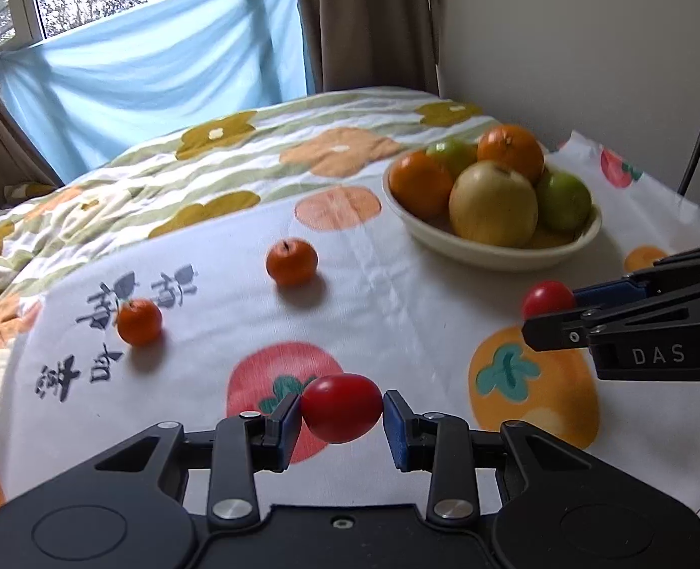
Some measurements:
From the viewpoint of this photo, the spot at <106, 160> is 133 cm away.
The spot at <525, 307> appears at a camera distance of 19 cm.
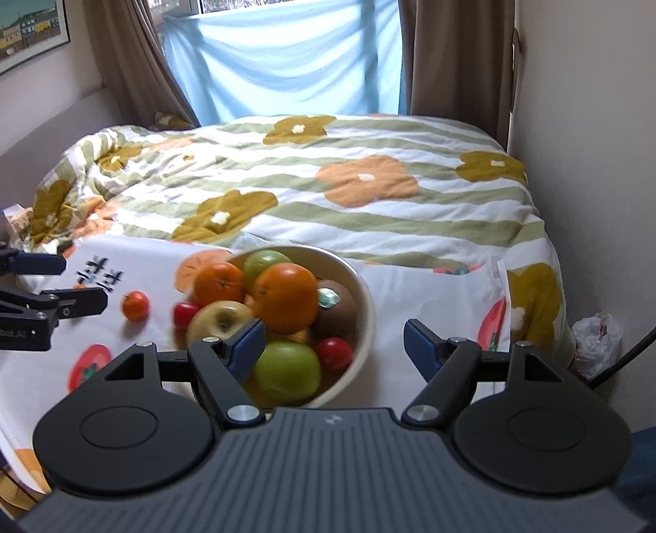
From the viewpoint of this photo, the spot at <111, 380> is 6 cm away.
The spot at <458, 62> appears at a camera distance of 106 cm.
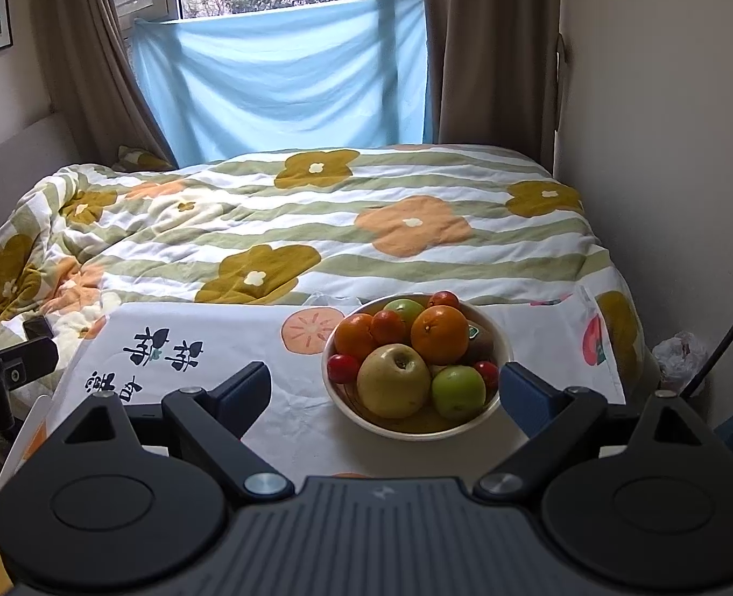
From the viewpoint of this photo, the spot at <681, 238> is 74 cm away.
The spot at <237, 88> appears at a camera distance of 150 cm.
